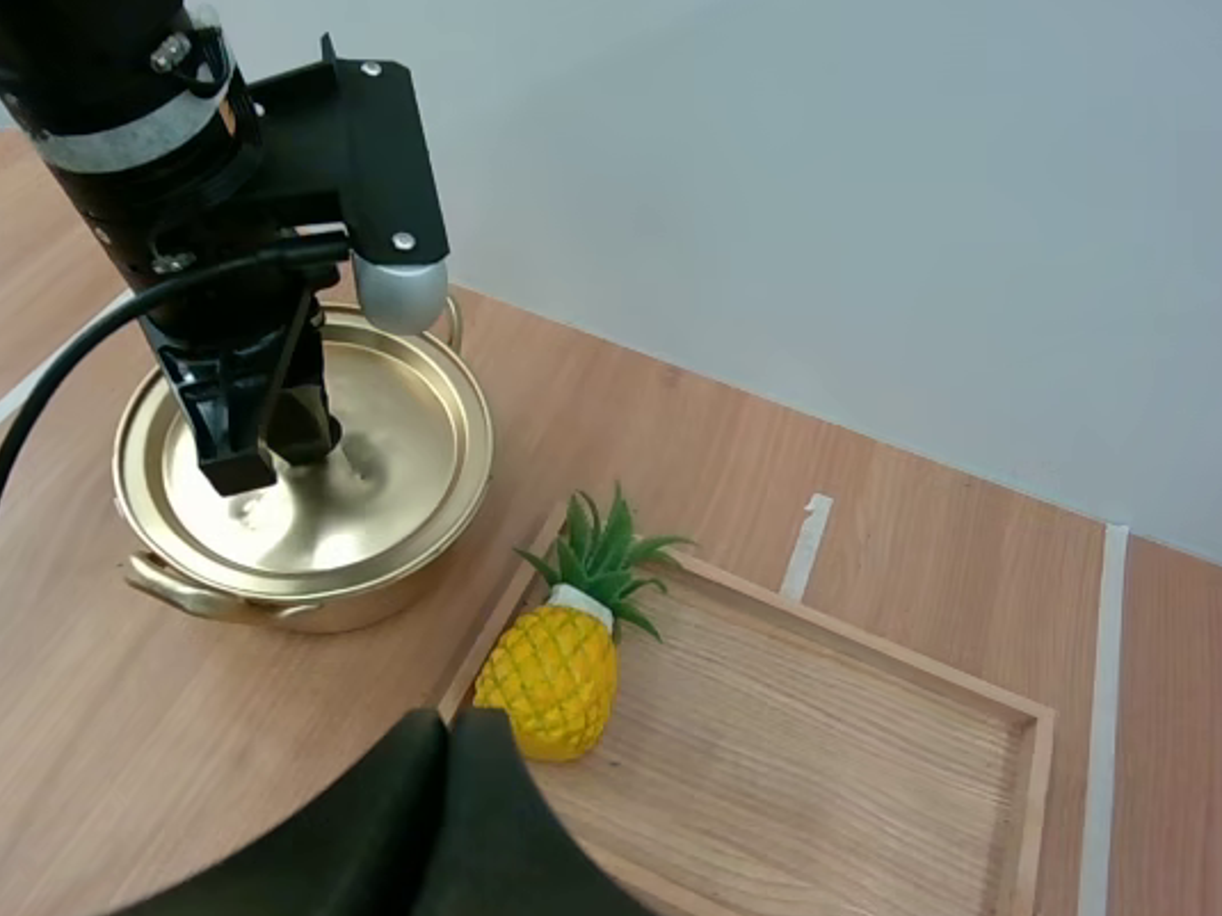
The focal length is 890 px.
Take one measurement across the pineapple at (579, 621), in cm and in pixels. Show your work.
True size: about 12.3 cm
Edges: (535, 757), (621, 496)
Size in pixels = sqrt((621 - 535)^2 + (757 - 496)^2) = 275 px
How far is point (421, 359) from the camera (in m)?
0.44
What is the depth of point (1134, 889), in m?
0.39
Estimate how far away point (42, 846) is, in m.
0.37
